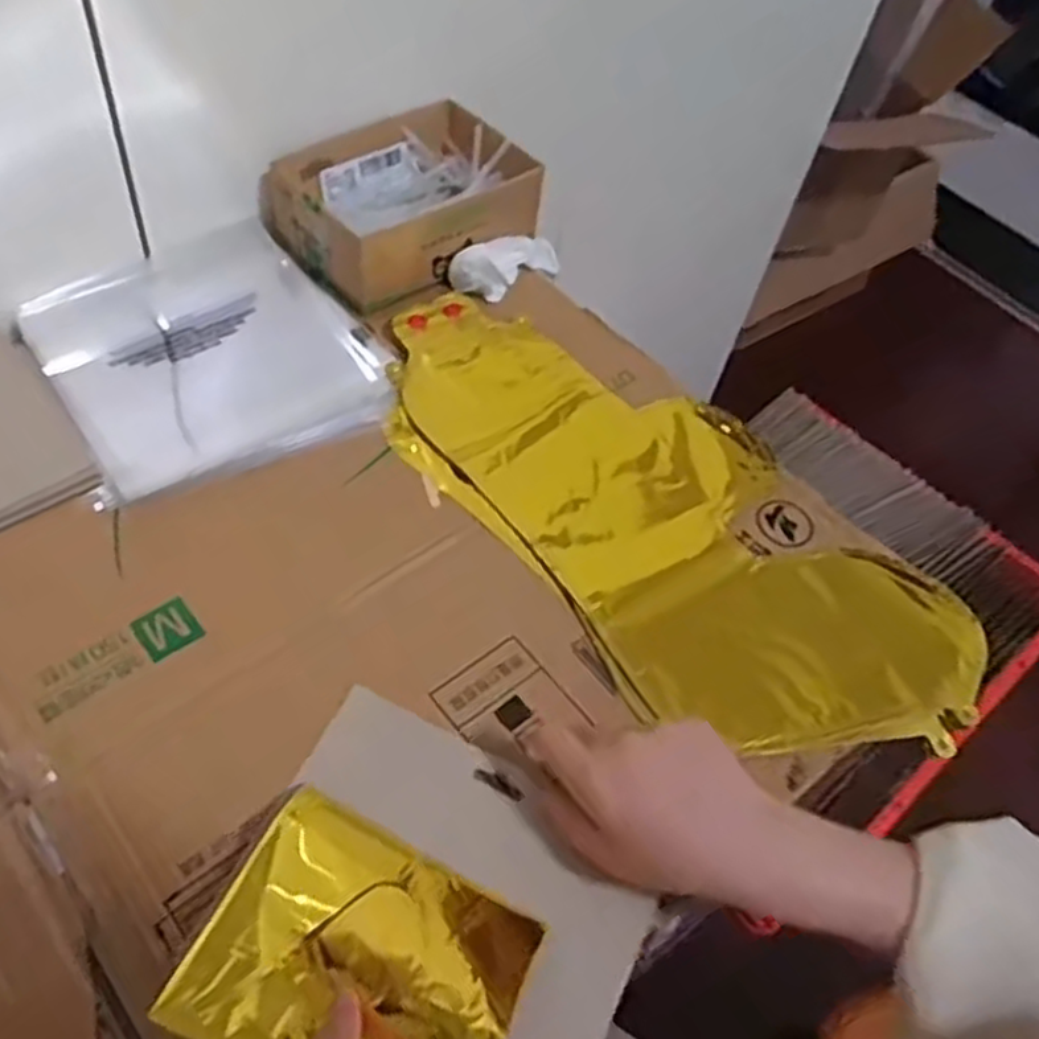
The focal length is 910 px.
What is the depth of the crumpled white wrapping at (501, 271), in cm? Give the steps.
Opposite edges: (452, 288), (550, 243)
True size ≈ 8.7 cm
Size in the image = √((550 - 452)² + (288 - 243)²) = 108 px
Distance = focal length × true size / size in the image = 910 × 8.7 / 108 = 73.3 cm
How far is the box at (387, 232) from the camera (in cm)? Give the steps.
Opposite edges: (295, 263), (527, 153)
True size ≈ 20.8 cm
Size in the image = √((527 - 295)² + (263 - 153)²) = 257 px
Distance = focal length × true size / size in the image = 910 × 20.8 / 257 = 73.6 cm
